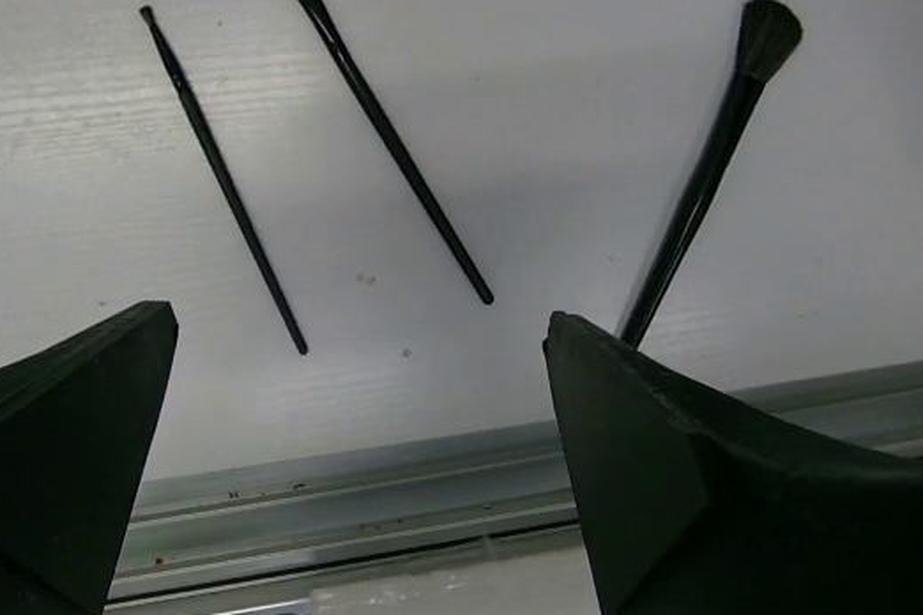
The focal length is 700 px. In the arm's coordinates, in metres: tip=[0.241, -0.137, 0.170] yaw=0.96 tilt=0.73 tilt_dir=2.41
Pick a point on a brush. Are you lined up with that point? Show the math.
Brush: pixel (770, 36)
Spot straight below the gripper: (334, 225)
Gap right in the picture ≈ 0.191 m
Gap up in the picture ≈ 0.085 m
Picture right, in the arm's axes = (cos(yaw), sin(yaw)) = (cos(0.96), sin(0.96)) = (0.574, 0.819)
Picture up, in the arm's axes = (-sin(yaw), cos(yaw)) = (-0.819, 0.574)
Move = gap right × picture right + gap up × picture up = 0.191 × (0.574, 0.819) + 0.085 × (-0.819, 0.574) = (0.040, 0.205) m
New position = tip + move = (0.241, -0.137) + (0.040, 0.205) = (0.281, 0.068) m
Distance to move = √(0.040² + 0.205²) = 0.209 m
Lined up (within 0.02 m)? 0.209 ≥ 0.02, so no
